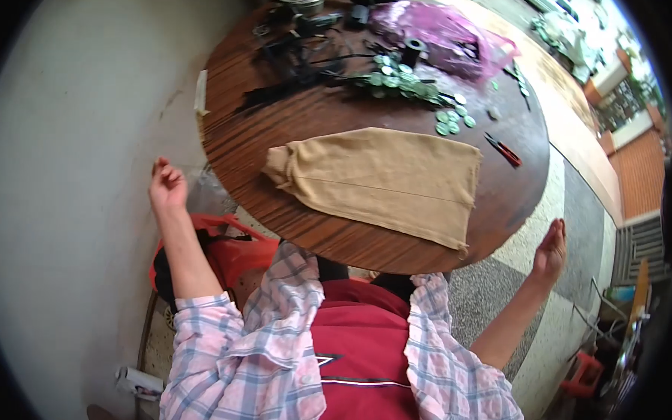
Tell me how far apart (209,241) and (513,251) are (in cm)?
145.8

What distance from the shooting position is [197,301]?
0.27 m

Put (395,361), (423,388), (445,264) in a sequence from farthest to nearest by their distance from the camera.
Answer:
(445,264)
(395,361)
(423,388)

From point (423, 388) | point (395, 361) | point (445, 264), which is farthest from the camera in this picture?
point (445, 264)

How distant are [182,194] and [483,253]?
51.5cm

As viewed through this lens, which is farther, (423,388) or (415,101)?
(415,101)

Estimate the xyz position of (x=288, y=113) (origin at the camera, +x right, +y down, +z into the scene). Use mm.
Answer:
(-81, -168, 372)

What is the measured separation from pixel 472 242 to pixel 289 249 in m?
0.35

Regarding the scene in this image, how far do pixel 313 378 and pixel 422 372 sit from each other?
0.12m

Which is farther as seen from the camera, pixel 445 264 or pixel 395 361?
pixel 445 264

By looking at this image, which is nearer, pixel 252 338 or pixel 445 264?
pixel 252 338

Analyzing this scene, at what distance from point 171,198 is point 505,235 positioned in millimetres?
575

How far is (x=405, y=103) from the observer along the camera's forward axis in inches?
14.67

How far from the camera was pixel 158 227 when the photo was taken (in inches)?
11.33

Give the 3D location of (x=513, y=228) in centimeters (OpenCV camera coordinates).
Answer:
(33.3, 3.4, 33.8)

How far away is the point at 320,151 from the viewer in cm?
34.9

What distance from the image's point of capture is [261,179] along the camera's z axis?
1.145 ft

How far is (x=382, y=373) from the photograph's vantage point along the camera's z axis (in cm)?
19.7

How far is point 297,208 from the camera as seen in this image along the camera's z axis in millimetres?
342

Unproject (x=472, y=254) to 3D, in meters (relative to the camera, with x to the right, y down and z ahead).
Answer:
(0.228, 0.074, 0.331)

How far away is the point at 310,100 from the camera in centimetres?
37.7

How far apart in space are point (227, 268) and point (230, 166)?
0.37 metres

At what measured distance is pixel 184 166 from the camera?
2.787ft
